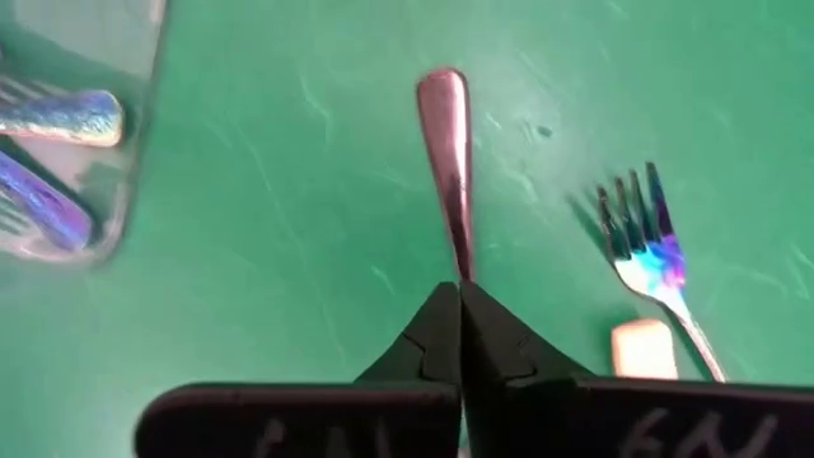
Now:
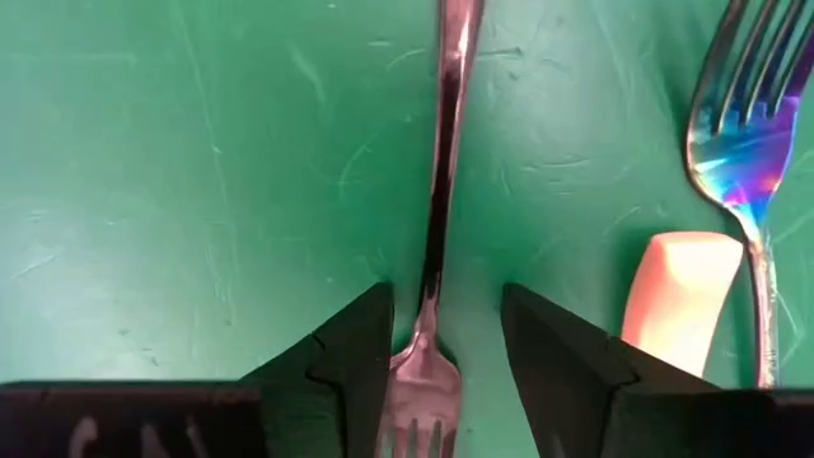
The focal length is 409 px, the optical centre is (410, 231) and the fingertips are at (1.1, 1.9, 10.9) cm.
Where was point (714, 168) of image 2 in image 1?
[636, 277]
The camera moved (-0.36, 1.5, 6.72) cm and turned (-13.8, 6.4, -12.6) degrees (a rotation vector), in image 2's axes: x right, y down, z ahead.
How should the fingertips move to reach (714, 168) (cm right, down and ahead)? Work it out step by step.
Match in image 1: (636, 277)
Lens distortion: small
Without the rotation = (636, 277) rotated by (13.8, -6.4, 12.6) degrees = (574, 219)
Disparity in x = 574 - 714 = -140 px
Pixels from centre = 574 - 410 = 164 px
Depth = (focal length * move right - pixels from centre * move ahead) / disparity = (409 * (-0.36) - 164 * 6.72) / (-140) = (-147.24 - 1102.08) / (-140) = -1249.32 / (-140) = 8.9 cm
Right of the camera = (x - centre x) * depth / focal length = (714 - 410) * 8.9 / 409 = 6.6 cm
Down from the camera = (y - centre y) * depth / focal length = (168 - 231) * 8.9 / 409 = -1.4 cm
Offset = (right, down, depth) - fingertips = (6.6, -1.4, 8.9) - (1.1, 1.9, 10.9) = (5.5, -3.3, -2.0) cm
Between the fingers? no
